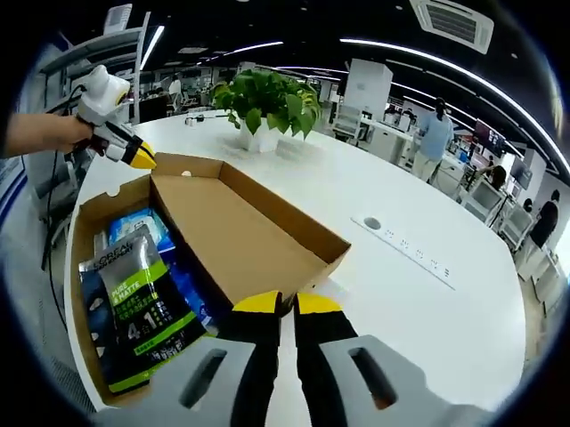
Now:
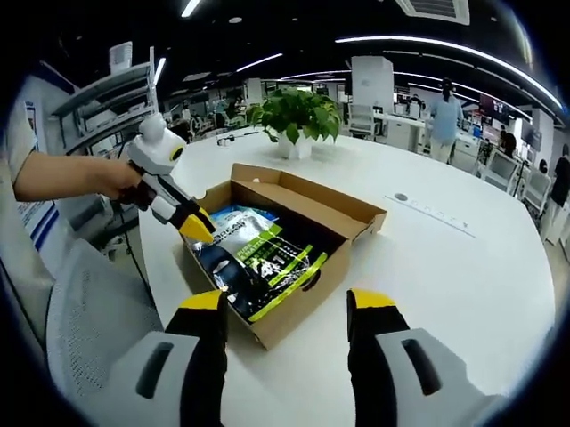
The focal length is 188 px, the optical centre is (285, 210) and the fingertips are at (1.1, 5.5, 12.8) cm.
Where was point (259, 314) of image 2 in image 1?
[120, 386]
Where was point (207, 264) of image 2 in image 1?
[87, 295]
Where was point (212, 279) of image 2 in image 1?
[86, 318]
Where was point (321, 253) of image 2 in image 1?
[199, 334]
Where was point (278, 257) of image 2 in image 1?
[149, 316]
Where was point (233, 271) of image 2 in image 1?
[104, 317]
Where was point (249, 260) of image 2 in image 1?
[120, 308]
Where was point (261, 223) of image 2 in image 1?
[145, 254]
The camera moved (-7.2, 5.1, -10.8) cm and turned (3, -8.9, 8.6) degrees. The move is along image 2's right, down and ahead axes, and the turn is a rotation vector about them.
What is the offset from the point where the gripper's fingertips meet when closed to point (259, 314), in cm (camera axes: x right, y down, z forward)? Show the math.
Match in image 1: (120, 386)
Lens distortion: too large to triangulate
Estimated depth ≈ 16.2 cm
Right of the camera ≈ -2.6 cm
Down from the camera ≈ 10.2 cm
Offset = (right, down, depth) − fingertips = (-2.6, 10.2, 16.2) − (1.1, 5.5, 12.8) = (-3.7, 4.7, 3.4) cm
Is that point where the fingertips would close? no
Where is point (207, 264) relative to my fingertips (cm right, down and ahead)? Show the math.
Match in image 1: (87, 295)
Lens distortion: too large to triangulate
Estimated depth ≈ 22.6 cm
Right of the camera ≈ -10.3 cm
Down from the camera ≈ 7.2 cm
Offset = (right, down, depth) − fingertips = (-10.3, 7.2, 22.6) − (1.1, 5.5, 12.8) = (-11.4, 1.7, 9.8) cm
Is that point where the fingertips would close? no
